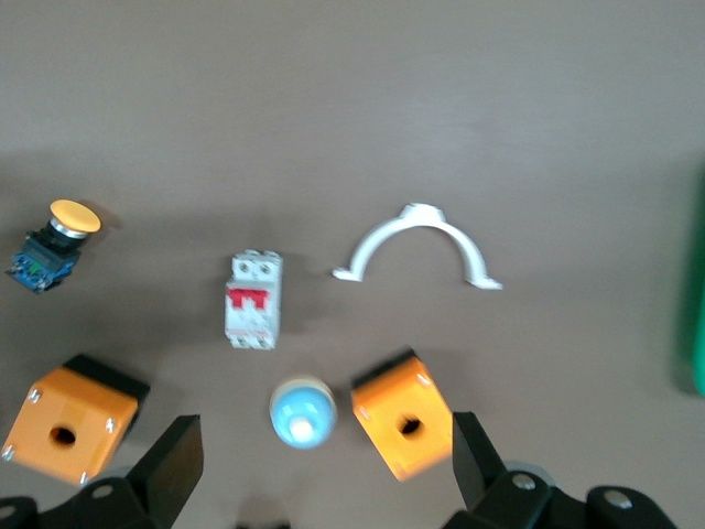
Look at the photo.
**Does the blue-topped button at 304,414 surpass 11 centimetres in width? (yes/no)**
no

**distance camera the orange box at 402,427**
It's 37.8 centimetres away.

